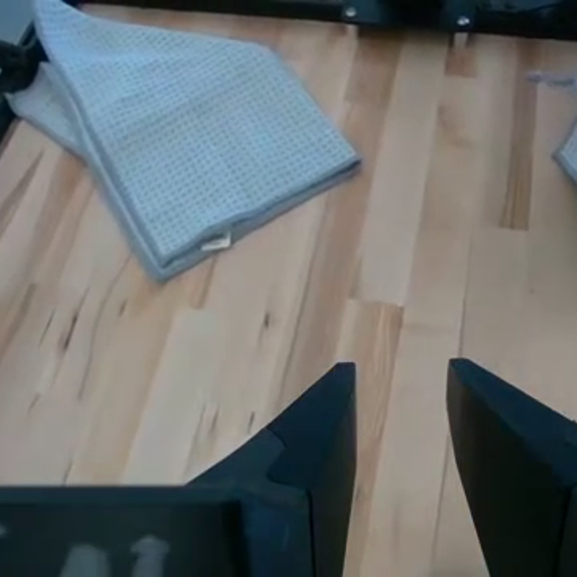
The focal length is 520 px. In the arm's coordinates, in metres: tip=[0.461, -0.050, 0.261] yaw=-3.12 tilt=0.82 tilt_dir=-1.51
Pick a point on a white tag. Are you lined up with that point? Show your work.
White tag: pixel (220, 242)
Where the gripper would land if it went straight down: (385, 502)
Offset right in the image ≈ -0.130 m
Offset up in the image ≈ 0.199 m
Image right, in the arm's axes = (cos(yaw), sin(yaw)) = (cos(-3.12), sin(-3.12)) = (-1.000, -0.022)
Image up, in the arm's axes = (-sin(yaw), cos(yaw)) = (0.022, -1.000)
Move = offset right × image right + offset up × image up = -0.130 × (-1.000, -0.022) + 0.199 × (0.022, -1.000) = (0.134, -0.196) m
New position = tip + move = (0.461, -0.050) + (0.134, -0.196) = (0.595, -0.246) m
Distance to move = √(0.134² + (-0.196)²) = 0.237 m
Lined up (within 0.02 m)? 0.237 ≥ 0.02, so no
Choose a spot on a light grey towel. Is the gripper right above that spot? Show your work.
Light grey towel: pixel (183, 111)
Where the gripper would land if it went straight down: (385, 502)
Offset right in the image ≈ -0.178 m
Offset up in the image ≈ 0.337 m
Image right, in the arm's axes = (cos(yaw), sin(yaw)) = (cos(-3.12), sin(-3.12)) = (-1.000, -0.022)
Image up, in the arm's axes = (-sin(yaw), cos(yaw)) = (0.022, -1.000)
Move = offset right × image right + offset up × image up = -0.178 × (-1.000, -0.022) + 0.337 × (0.022, -1.000) = (0.185, -0.333) m
New position = tip + move = (0.461, -0.050) + (0.185, -0.333) = (0.646, -0.383) m
Distance to move = √(0.185² + (-0.333)²) = 0.381 m
Lined up (within 0.02 m)? 0.381 ≥ 0.02, so no
